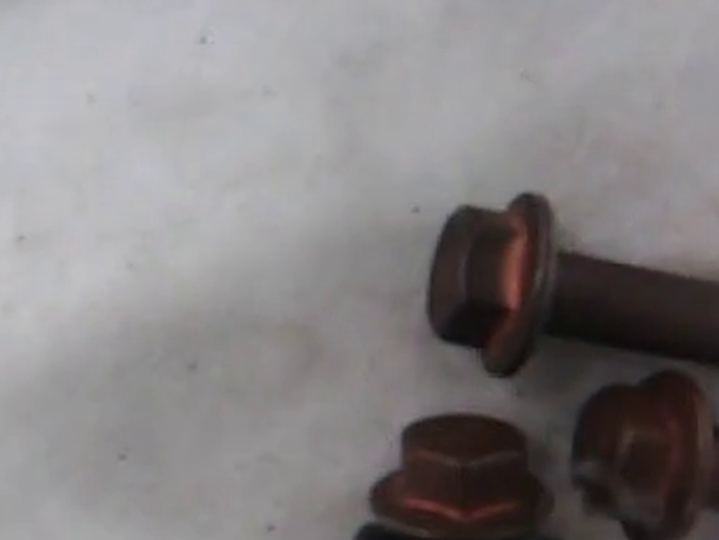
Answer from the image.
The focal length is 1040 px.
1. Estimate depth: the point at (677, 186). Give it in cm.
12.1 centimeters.
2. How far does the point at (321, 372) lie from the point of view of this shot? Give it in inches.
4.8 inches.
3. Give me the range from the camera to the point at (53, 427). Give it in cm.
12.2 centimeters.
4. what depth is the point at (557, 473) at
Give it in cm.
12.5 centimeters.
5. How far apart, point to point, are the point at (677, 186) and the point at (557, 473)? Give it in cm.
3.7 centimeters.
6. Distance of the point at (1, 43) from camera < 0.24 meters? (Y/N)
Y.
